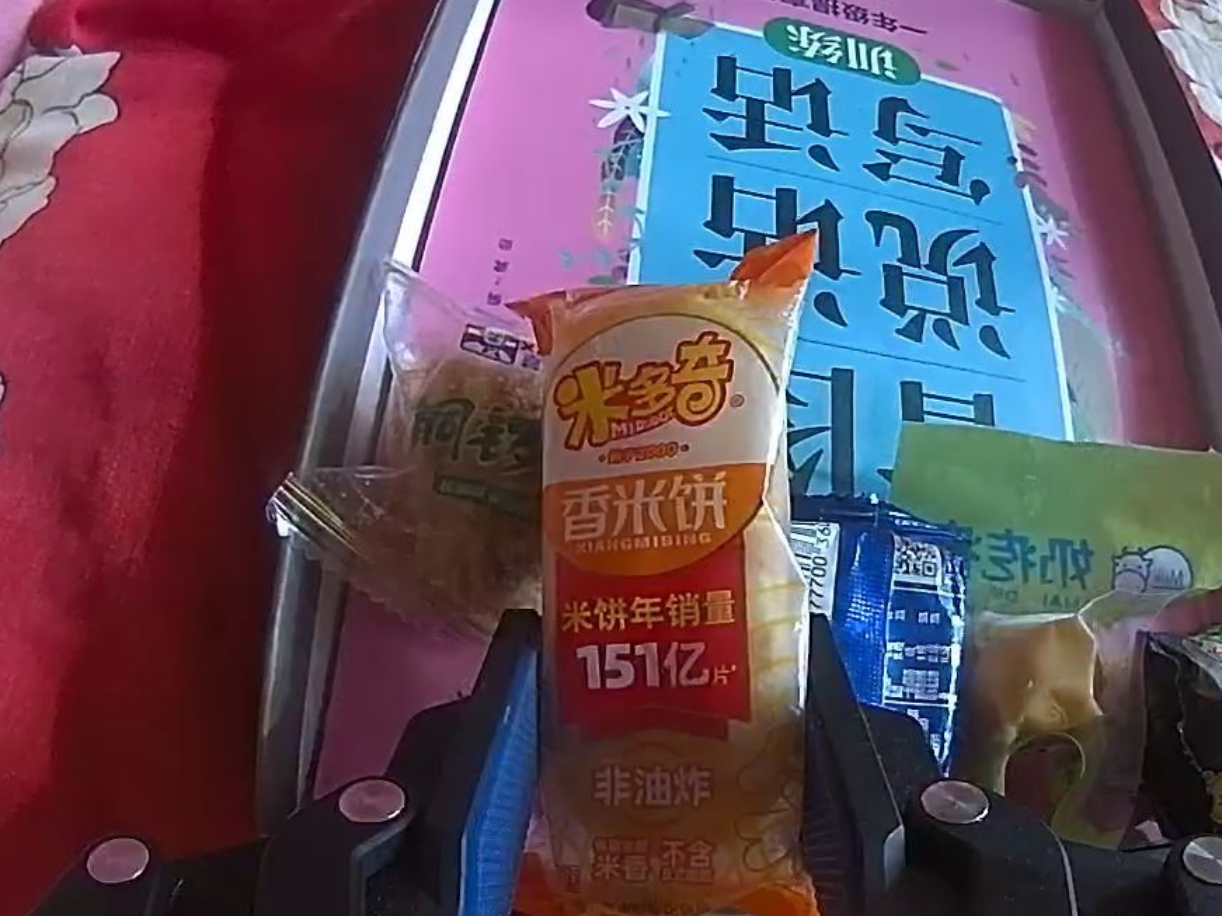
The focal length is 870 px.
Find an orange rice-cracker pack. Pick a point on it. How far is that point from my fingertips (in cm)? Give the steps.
Where the fingertips would meet: at (670, 639), depth ≈ 13.1 cm
Orange rice-cracker pack: at (671, 577), depth ≈ 10.5 cm
Ahead = object depth − fingertip depth = 10.5 − 13.1 = -2.6 cm
Right of the fingertips ≈ 0.0 cm
Down from the fingertips ≈ -1.5 cm
Distance = √(ahead² + right² + down²) = √((-2.6)² + 0.0² + (-1.5)²) = 3.0 cm
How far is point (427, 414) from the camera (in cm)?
13.7
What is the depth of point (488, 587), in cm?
12.7
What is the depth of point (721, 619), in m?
0.10
